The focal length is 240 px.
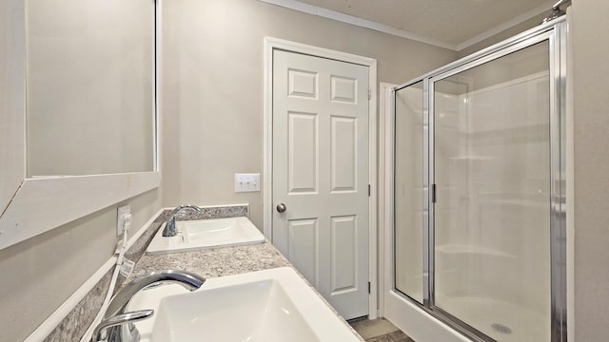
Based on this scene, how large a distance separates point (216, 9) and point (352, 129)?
1.25 meters

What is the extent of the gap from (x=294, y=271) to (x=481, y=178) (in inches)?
71.3

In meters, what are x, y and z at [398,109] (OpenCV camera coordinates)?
(0.78, -0.51, 2.04)

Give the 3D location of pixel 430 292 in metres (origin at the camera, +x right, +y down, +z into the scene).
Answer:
(0.91, 0.87, 1.76)

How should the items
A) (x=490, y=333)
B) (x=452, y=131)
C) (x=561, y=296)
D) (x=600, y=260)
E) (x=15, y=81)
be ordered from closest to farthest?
(x=15, y=81) < (x=600, y=260) < (x=561, y=296) < (x=490, y=333) < (x=452, y=131)

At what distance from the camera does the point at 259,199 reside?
1.68 m

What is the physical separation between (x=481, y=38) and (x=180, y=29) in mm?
2444

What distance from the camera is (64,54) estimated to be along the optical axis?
1.32 ft

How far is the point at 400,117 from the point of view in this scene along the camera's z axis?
2.03 metres

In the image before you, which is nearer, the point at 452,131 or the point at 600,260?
the point at 600,260

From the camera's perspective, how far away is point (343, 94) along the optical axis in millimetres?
1899

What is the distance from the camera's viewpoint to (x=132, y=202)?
82cm

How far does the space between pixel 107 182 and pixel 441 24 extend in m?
2.46

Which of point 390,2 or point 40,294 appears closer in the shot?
point 40,294

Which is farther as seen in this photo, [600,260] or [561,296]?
[561,296]

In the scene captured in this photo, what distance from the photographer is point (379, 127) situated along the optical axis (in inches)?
79.7

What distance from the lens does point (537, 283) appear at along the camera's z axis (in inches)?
62.7

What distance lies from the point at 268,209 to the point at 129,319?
4.38ft

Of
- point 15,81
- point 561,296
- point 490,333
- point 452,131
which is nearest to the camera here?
point 15,81

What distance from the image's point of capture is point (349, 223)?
193 centimetres

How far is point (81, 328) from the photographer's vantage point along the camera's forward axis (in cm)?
41

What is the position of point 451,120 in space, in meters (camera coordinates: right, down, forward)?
(1.17, -0.40, 1.94)

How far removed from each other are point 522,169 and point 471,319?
1.08m
